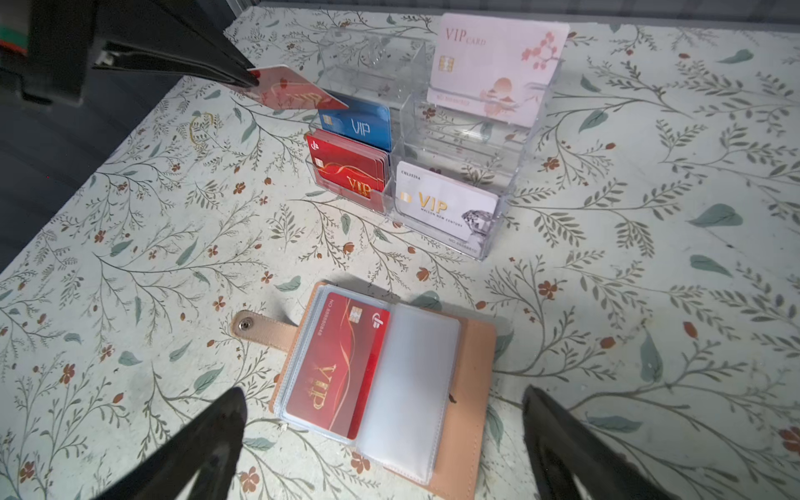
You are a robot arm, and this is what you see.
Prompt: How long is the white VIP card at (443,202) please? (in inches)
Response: About 3.3 in.

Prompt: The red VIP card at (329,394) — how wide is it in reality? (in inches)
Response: About 2.1 in.

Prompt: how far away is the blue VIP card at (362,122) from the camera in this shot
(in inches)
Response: About 10.0 in.

